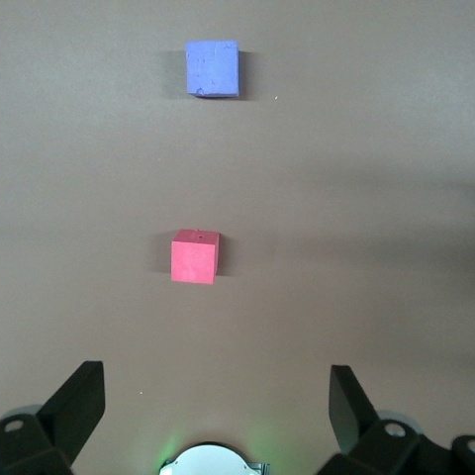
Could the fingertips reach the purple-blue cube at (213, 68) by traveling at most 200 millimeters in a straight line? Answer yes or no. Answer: no
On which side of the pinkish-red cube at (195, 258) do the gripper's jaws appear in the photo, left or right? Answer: right
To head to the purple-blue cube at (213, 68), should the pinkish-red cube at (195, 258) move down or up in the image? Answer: up
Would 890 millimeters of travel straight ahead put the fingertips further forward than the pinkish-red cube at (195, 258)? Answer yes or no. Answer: yes
